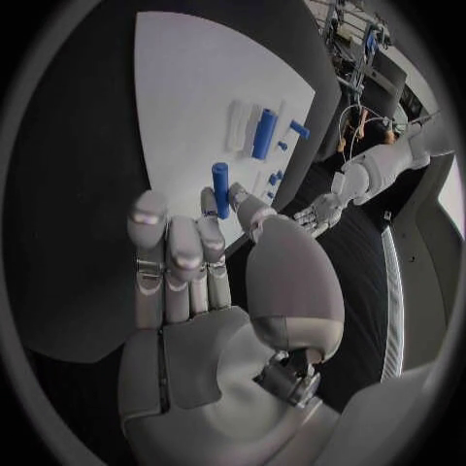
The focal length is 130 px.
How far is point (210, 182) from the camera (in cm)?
18.7
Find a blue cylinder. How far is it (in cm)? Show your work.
Location: (264, 131)
Endpoints: (256, 157), (270, 110)
Size in the image = √((270 - 256)² + (157 - 110)²) = 49 px
True size ≈ 5.9 cm
Depth = focal length × true size / size in the image = 130 × 5.9 / 49 = 15.7 cm
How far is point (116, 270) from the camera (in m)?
0.144
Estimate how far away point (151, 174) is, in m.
0.117
